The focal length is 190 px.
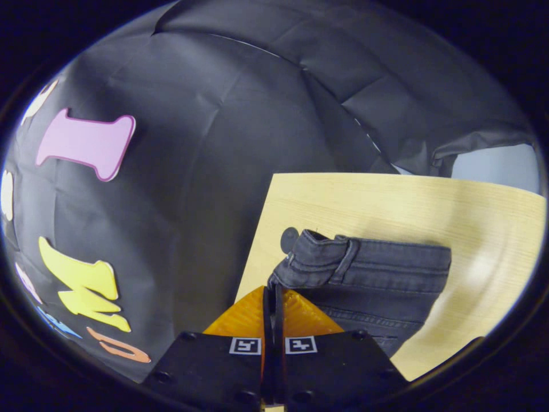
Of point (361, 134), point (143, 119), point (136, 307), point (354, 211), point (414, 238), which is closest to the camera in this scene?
point (414, 238)

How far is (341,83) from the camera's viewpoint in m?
0.449

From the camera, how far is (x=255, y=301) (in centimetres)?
10.5

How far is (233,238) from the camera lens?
44.8 centimetres

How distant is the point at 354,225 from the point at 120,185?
43.0 centimetres

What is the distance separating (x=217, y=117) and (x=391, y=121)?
61.2 centimetres

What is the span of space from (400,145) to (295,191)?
599mm

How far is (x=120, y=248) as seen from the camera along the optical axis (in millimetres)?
285

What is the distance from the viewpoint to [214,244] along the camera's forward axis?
41.8cm

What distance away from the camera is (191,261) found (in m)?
0.385

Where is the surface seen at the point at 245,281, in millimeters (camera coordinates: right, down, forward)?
(-78, 227, 447)

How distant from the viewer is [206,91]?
1.094ft

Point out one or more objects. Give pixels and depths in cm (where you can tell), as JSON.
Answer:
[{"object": "jeans", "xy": [372, 280]}, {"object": "table", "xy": [390, 200], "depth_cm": 18.7}]

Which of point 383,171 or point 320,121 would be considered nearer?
point 320,121

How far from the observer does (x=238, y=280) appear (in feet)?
1.554

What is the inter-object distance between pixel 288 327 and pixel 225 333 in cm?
3.3

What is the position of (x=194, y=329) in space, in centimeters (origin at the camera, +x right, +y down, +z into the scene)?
(-25.2, 44.6, 41.6)

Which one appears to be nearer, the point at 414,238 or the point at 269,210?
the point at 414,238
